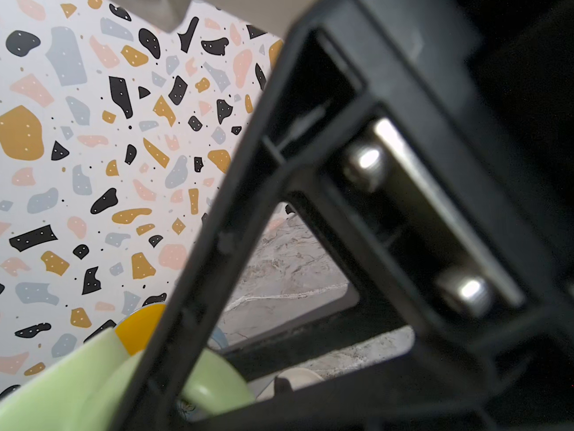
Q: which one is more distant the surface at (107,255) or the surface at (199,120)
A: the surface at (199,120)
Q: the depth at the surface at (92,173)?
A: 454 mm
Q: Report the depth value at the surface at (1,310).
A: 393 mm
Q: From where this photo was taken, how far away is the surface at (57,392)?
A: 61 mm
